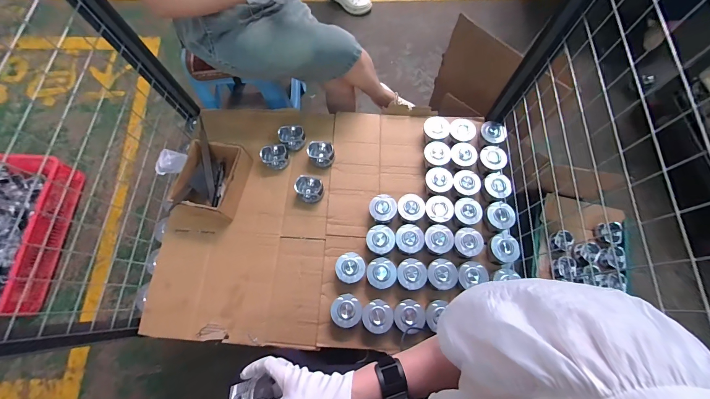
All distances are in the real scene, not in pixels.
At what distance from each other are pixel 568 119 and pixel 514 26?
1289 millimetres

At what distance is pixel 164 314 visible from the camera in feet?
2.58

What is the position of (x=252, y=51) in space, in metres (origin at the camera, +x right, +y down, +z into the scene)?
(-0.272, -0.394, 0.806)

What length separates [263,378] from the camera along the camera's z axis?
0.45 m

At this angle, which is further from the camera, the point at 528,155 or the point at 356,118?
the point at 356,118

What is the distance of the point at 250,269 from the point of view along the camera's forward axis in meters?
0.82

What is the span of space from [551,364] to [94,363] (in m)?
1.44

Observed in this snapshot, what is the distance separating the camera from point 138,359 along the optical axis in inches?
41.65

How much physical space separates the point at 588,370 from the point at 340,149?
0.82 m

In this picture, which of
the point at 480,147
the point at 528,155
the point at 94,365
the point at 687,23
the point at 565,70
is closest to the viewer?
the point at 687,23

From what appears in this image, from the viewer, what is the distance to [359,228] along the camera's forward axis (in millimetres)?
833

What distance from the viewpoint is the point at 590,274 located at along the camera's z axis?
1002mm

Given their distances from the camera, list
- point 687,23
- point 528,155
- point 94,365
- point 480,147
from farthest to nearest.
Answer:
point 94,365, point 480,147, point 528,155, point 687,23

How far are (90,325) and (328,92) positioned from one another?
0.88 metres

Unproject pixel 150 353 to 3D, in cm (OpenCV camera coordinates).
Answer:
(-71.8, 54.0, 106.3)

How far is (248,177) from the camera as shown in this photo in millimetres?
902

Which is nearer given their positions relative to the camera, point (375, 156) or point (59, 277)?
point (59, 277)

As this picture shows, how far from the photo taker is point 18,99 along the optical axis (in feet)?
4.78

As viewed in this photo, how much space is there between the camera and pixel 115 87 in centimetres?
145.4

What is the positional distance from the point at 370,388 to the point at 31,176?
1.69 metres

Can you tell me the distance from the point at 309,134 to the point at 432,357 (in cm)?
74.3

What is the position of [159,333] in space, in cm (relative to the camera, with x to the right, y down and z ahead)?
(-50.1, 34.2, 77.3)

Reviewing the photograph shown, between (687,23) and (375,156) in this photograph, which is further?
(375,156)
